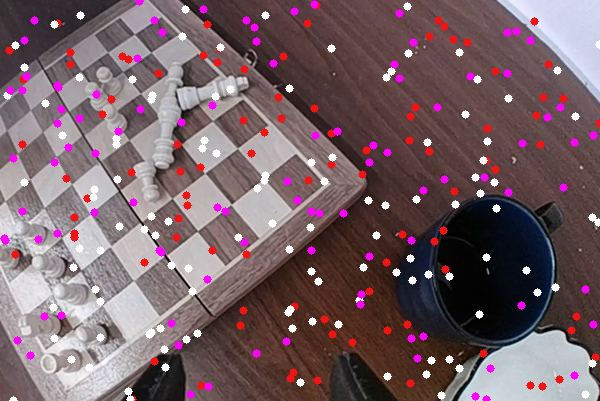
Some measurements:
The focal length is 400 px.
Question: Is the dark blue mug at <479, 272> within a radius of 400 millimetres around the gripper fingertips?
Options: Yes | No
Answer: Yes

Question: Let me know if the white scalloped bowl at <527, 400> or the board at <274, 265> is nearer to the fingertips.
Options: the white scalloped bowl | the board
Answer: the board

